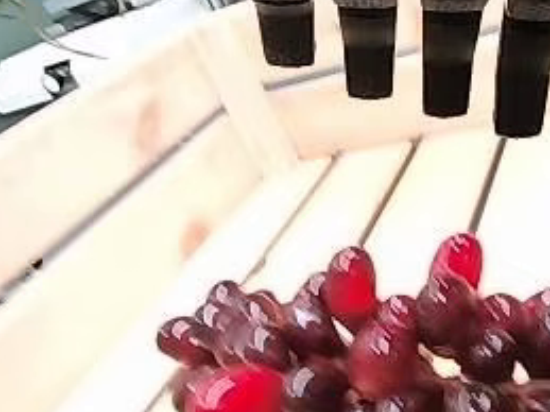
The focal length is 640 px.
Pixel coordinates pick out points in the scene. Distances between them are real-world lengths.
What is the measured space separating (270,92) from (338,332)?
29.5cm

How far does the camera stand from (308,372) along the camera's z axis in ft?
0.66

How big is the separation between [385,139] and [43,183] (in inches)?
8.56

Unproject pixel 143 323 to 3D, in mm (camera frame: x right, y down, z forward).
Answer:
(-72, 65, 395)

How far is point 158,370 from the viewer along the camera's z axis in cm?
34.6

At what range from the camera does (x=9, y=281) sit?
0.36 meters

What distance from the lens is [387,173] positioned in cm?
40.8

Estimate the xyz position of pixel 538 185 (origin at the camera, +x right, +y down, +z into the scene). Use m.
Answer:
(0.138, -0.010, 0.319)

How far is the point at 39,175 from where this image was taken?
380 mm

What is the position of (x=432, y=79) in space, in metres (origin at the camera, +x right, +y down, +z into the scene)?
(0.039, -0.032, 0.154)

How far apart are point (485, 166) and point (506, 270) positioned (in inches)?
3.85

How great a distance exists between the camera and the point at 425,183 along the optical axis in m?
0.38

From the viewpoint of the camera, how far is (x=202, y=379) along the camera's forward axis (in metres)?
0.23

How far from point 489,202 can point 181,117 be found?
0.723 ft

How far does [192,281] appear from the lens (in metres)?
0.41

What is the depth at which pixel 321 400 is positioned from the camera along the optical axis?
19.5 cm

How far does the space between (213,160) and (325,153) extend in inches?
3.28

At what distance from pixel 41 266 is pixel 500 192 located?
249mm
